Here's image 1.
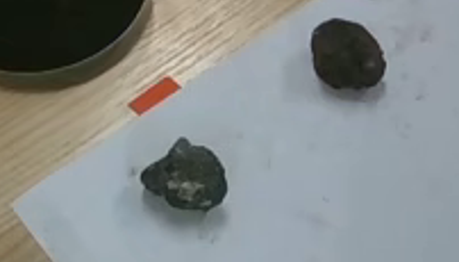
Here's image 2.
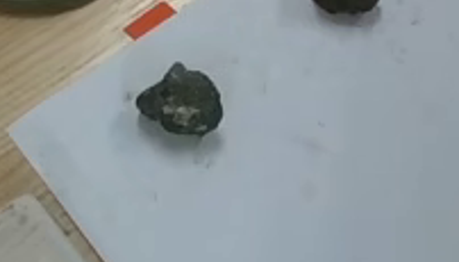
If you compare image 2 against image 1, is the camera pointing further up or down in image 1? Up
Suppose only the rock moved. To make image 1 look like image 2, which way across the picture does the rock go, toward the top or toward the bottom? Toward the top
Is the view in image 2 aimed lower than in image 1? Yes
